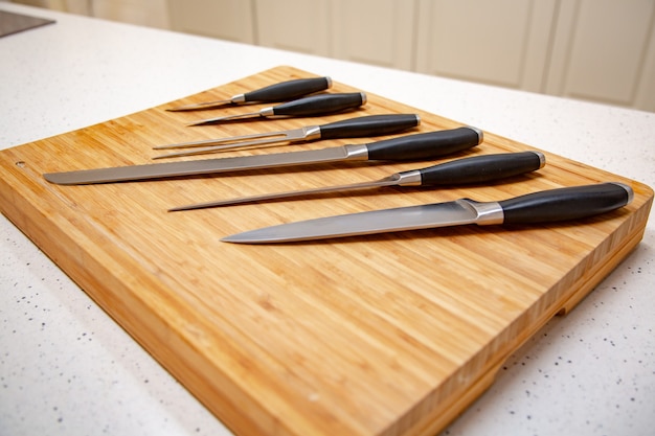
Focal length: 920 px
Query: How far off is the carving knife seen at (291, 158) from whoever took this picture?
[1] 0.327 m
[2] 0.157 m
[3] 0.681 m
Result: 3
Query: what depth is the steel blade seen at (200, 167) at
[1] 0.679 m
[2] 1.380 m
Result: 1
Query: Please estimate how far the black knife handle seen at (565, 203) lies from the steel blade seen at (200, 167).
[1] 0.184 m
[2] 0.262 m
Result: 2
Query: Depth check: which is nearer the camera, the spot at pixel (330, 114) or the black knife handle seen at (565, 203)?
[1] the black knife handle seen at (565, 203)
[2] the spot at pixel (330, 114)
Result: 1
Query: How far off is the spot at pixel (116, 312) from the carving knife seen at (291, 158)?
[1] 0.106 m
[2] 0.174 m
[3] 0.065 m
Result: 2
